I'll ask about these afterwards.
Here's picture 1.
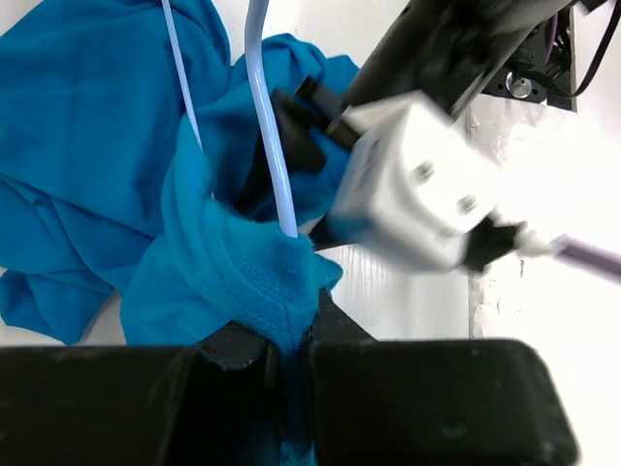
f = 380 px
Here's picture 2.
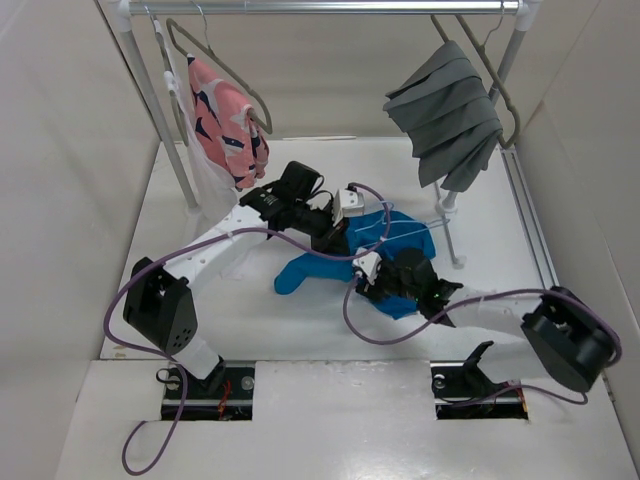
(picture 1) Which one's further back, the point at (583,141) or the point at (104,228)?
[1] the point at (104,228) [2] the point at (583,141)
[2]
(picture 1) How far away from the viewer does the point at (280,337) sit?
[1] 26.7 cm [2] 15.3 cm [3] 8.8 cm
[3]
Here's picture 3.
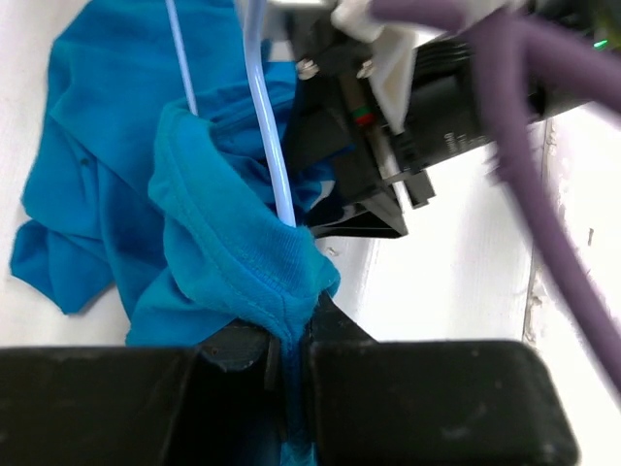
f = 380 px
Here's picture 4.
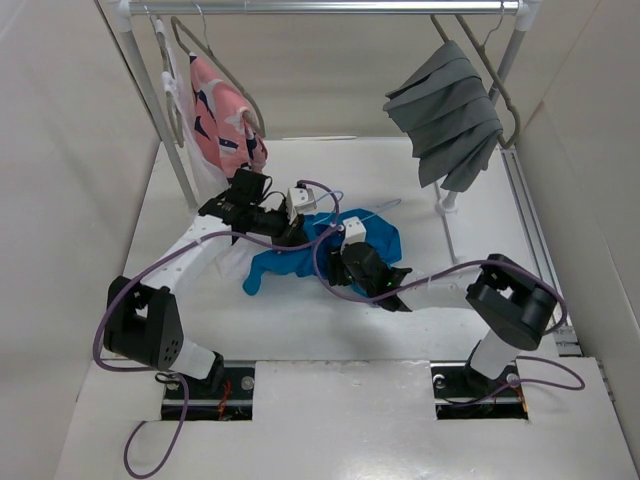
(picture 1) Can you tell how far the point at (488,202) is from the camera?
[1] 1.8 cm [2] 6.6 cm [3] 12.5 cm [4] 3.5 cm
[3]
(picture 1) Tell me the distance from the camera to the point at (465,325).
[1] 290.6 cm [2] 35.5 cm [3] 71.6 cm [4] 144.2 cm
[2]
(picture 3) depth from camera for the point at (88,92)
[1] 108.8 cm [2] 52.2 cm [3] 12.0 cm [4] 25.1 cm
[4]
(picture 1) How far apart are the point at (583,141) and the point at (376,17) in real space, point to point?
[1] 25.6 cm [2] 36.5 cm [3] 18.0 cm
[1]
